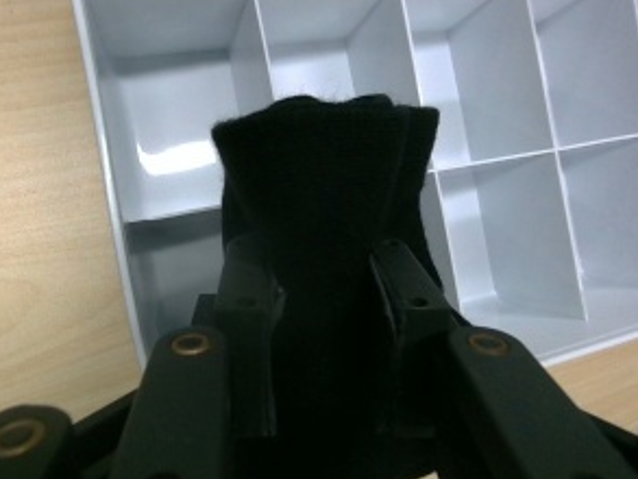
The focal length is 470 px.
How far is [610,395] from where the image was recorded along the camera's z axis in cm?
30.3

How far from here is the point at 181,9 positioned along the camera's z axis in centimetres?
17.4

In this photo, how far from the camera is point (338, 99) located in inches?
9.44

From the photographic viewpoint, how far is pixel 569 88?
0.902 feet

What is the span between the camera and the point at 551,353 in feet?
0.62

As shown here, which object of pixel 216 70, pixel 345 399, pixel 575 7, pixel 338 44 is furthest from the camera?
pixel 575 7

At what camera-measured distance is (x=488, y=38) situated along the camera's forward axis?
0.784 feet

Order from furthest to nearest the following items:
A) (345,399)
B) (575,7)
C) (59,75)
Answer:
1. (575,7)
2. (59,75)
3. (345,399)

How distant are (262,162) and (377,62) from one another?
153mm

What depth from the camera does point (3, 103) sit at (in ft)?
0.61

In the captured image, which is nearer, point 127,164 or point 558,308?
point 127,164

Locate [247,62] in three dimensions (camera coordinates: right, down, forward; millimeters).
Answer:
(-30, -73, 192)

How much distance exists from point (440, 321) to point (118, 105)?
176 mm

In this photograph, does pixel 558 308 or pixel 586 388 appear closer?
pixel 558 308

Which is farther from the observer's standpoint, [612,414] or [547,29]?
[612,414]

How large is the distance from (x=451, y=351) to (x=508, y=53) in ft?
0.65

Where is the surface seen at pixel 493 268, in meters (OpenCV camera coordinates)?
(0.093, 0.016, 0.267)

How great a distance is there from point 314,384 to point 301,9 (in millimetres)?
164

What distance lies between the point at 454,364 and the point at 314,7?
17.4 centimetres

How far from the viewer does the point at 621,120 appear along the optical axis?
0.826ft

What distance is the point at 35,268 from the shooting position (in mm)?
188

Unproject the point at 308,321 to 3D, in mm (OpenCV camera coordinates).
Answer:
(-2, 15, 90)
